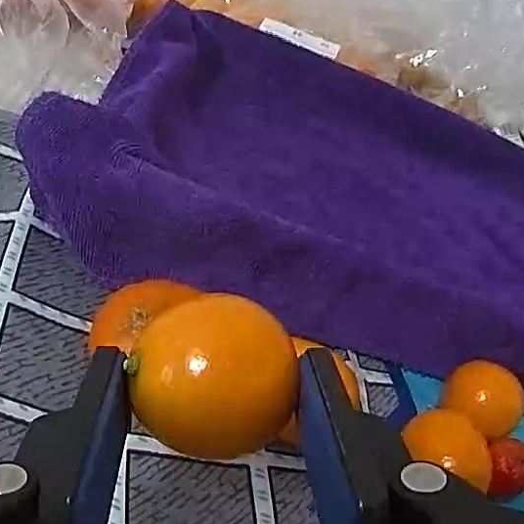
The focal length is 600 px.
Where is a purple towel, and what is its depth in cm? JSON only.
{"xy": [234, 161], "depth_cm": 29.1}
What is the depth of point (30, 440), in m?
0.086
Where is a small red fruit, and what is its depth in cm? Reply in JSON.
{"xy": [511, 457], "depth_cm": 17.7}
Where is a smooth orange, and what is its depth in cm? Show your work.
Location: (212, 369)
Edge pixels: (129, 376), (295, 376)
Size in pixels = 295 - 129 = 166 px
True size ≈ 3.1 cm
Distance = focal length * true size / size in pixels = 600 * 3.1 / 166 = 11.2 cm
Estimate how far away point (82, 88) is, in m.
0.305
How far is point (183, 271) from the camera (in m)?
0.204
